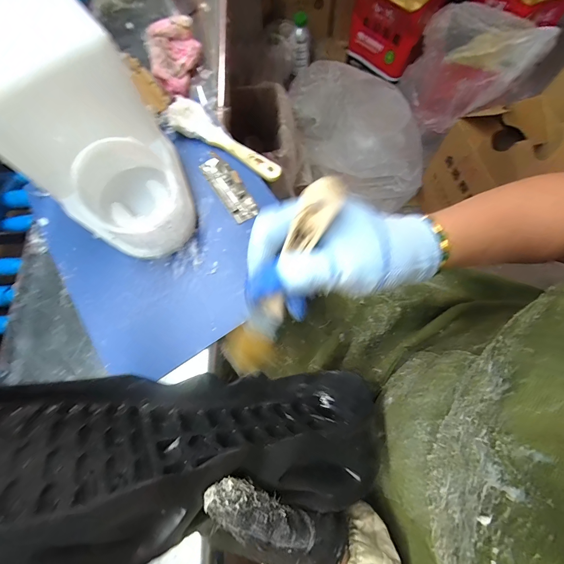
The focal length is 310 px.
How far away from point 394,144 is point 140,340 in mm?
952

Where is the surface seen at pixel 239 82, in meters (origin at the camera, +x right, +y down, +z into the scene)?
(-0.190, -0.887, 1.360)

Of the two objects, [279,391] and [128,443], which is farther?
[279,391]

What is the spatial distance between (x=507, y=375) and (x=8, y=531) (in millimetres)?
246

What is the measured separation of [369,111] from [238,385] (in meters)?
1.073

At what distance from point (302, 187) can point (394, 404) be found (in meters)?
0.817

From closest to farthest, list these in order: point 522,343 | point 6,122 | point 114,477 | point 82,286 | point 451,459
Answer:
point 114,477, point 522,343, point 451,459, point 6,122, point 82,286

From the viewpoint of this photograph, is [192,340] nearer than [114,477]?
No

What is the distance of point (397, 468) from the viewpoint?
27.9 centimetres

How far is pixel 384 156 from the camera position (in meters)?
0.952

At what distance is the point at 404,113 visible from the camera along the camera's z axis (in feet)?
3.409

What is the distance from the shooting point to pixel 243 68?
1308 millimetres

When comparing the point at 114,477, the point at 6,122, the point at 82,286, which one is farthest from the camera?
the point at 82,286

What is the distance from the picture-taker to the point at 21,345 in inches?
13.14

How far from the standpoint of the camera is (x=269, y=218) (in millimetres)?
200

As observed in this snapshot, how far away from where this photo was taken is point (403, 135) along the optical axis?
0.998 meters

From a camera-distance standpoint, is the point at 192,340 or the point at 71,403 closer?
the point at 71,403

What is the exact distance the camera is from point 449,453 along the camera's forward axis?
214 millimetres

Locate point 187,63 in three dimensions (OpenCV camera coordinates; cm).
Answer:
(-13.6, -31.4, 44.0)

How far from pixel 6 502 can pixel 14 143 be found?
267 mm

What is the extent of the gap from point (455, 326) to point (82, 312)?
43.1 centimetres

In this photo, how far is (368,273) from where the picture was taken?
7.54 inches

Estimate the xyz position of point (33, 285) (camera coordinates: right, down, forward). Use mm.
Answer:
(-287, 4, 355)
